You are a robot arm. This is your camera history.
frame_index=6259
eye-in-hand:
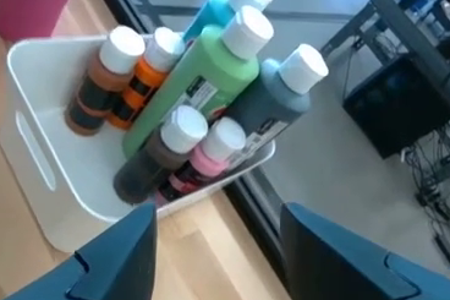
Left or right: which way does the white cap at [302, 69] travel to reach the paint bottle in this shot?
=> Left
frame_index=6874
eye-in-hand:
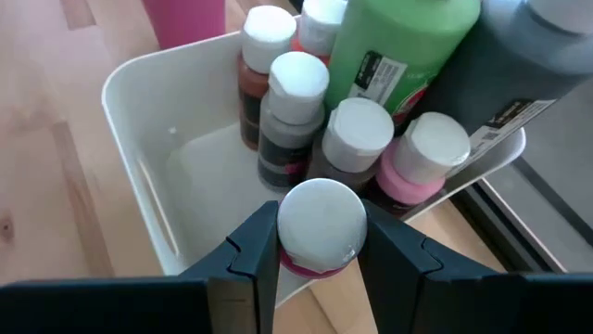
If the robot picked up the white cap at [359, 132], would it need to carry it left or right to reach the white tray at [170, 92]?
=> Left
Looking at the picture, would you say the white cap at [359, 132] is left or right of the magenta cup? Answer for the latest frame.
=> Right
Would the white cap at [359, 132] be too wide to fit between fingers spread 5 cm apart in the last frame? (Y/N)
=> N
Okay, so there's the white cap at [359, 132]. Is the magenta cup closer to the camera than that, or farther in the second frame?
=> Farther
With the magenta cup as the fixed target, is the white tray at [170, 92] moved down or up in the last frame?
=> Up
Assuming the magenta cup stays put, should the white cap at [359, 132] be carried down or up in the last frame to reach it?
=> Up
